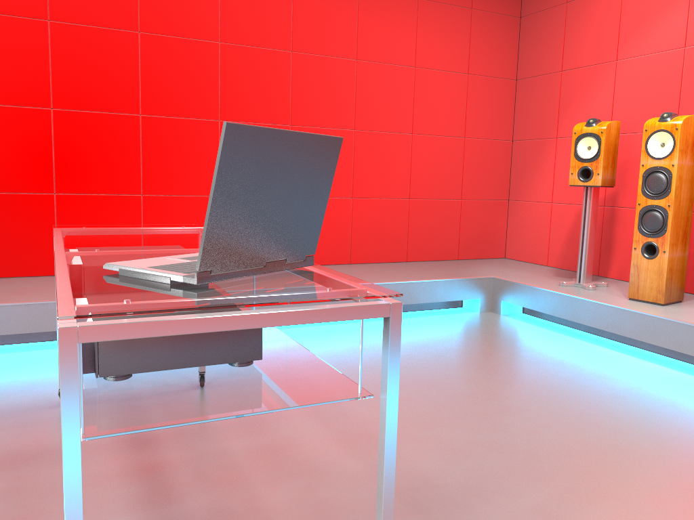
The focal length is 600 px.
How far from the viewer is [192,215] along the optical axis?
157 inches

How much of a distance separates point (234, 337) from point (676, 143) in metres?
2.87

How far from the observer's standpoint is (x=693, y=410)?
243 centimetres

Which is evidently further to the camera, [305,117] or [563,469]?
[305,117]

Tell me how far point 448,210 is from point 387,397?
394 cm

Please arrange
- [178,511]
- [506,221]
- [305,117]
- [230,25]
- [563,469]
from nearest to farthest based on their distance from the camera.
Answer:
[178,511]
[563,469]
[230,25]
[305,117]
[506,221]

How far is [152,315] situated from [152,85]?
2826 mm

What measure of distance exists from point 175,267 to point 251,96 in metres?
3.12

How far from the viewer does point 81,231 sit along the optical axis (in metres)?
2.01

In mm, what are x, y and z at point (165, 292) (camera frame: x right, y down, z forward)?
(-304, 55, 1008)

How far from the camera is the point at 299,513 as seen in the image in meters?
1.60

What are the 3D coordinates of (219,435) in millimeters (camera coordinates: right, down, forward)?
(-441, 605, 2074)

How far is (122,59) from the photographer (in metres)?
3.68

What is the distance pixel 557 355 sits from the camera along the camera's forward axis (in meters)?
3.16

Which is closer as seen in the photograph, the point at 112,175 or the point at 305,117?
the point at 112,175

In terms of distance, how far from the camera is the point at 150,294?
0.99 meters

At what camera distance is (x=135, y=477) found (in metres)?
1.77

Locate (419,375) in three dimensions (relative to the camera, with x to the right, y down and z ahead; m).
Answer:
(0.33, 0.53, 2.78)

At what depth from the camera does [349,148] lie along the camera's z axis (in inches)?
174

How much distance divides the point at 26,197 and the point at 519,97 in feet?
12.3

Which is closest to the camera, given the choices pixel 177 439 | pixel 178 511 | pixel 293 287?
pixel 293 287

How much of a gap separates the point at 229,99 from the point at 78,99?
0.92 meters

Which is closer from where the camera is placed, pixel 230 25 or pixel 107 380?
pixel 107 380
